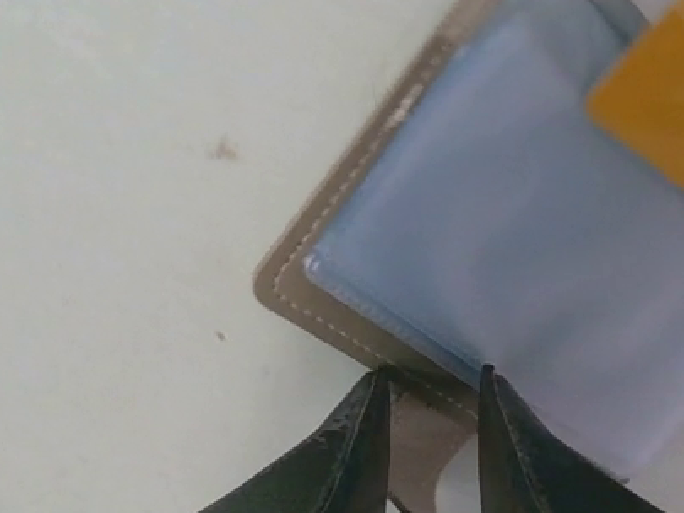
does point 632,135 exceed 180 mm in distance from the camera
(Y/N)
N
From where the camera stands, is point 254,80 or point 532,417 closer?
point 532,417
From this vantage point, how far off is point 39,424?
148 mm
Please verify whether the lens is less than 60 mm from point 591,151. (Y/N)
N
Checking: how far is point 61,68 from my camera right now?
126 mm
Camera distance of point 336,414?
113 mm
Determine the distance from point 632,135 to point 254,80.
67 mm
